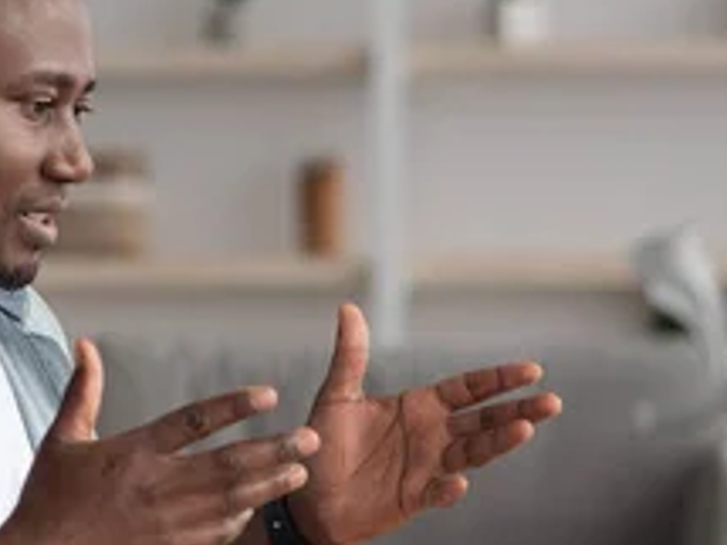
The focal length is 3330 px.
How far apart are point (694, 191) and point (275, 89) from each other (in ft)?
2.81

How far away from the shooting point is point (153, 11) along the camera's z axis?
6.71 m

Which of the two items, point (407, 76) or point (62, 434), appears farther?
point (407, 76)

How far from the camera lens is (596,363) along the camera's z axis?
15.4ft

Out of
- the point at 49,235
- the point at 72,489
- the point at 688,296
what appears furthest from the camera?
the point at 688,296

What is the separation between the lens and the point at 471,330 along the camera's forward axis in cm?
663

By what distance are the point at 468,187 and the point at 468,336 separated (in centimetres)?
30

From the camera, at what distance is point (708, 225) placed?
21.8 feet

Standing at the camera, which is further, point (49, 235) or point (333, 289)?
point (333, 289)

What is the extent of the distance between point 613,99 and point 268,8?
71cm

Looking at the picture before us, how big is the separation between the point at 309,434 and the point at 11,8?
0.53 meters

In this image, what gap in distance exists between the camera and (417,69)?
6482 mm

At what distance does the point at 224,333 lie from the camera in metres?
6.69

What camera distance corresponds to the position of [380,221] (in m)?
6.44

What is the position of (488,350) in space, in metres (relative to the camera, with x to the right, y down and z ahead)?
(0.18, 0.11, 4.72)

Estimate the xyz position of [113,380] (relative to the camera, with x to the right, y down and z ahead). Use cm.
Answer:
(-35, 15, 463)

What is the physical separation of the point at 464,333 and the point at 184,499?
4.87m

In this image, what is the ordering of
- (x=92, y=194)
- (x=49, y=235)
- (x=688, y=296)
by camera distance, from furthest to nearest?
(x=92, y=194) → (x=688, y=296) → (x=49, y=235)

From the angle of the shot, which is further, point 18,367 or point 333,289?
point 333,289

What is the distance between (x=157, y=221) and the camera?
674cm

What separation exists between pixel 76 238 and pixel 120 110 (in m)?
0.37

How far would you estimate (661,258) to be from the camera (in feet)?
14.3

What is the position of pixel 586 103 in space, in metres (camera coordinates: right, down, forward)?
(0.44, -0.33, 6.65)
